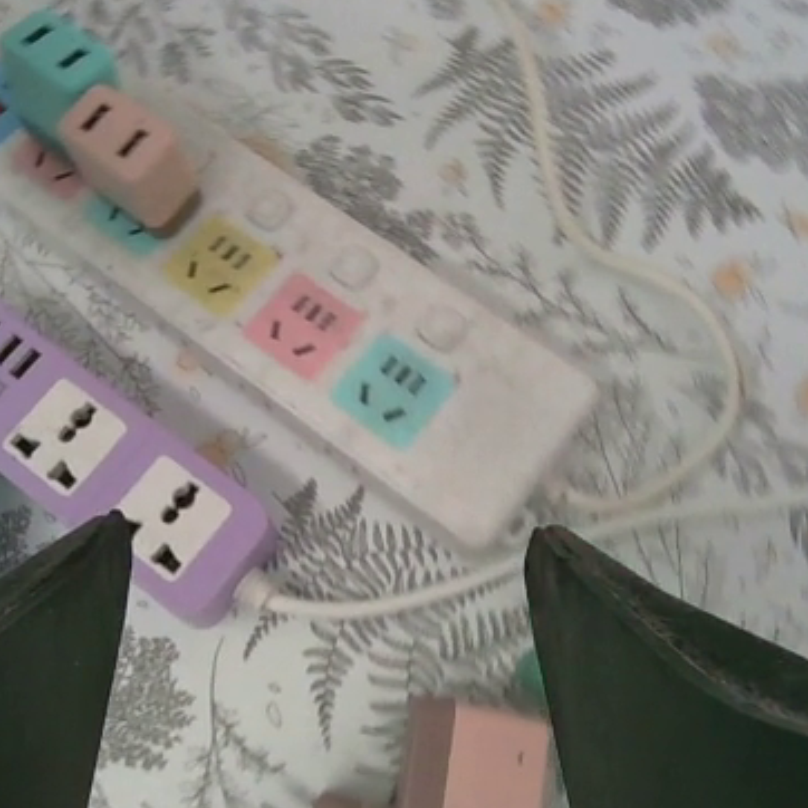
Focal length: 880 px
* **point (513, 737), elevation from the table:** 1.0 inches.
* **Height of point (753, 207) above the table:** 0.0 inches.
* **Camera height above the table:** 13.0 inches.
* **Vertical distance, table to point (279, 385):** 1.2 inches.
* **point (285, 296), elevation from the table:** 1.2 inches.
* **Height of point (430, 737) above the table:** 1.0 inches.
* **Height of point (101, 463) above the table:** 1.2 inches.
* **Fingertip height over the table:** 7.2 inches.
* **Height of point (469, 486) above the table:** 1.2 inches.
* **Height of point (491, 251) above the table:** 0.0 inches.
